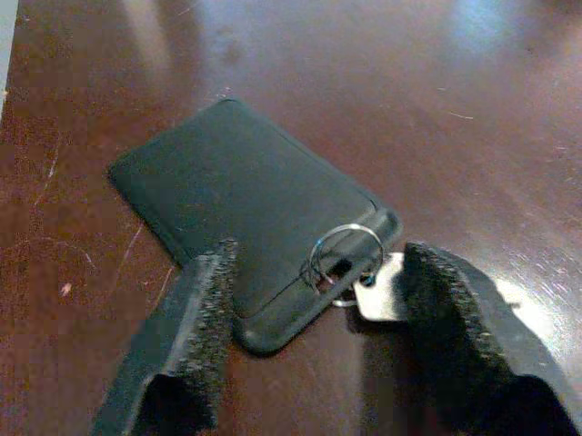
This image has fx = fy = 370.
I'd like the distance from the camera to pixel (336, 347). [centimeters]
10.3 cm

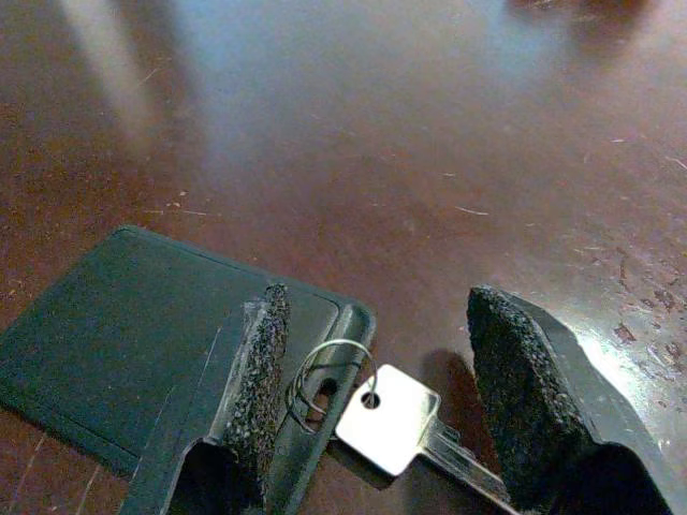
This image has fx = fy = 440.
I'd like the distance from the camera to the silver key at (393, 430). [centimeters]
10.4 cm

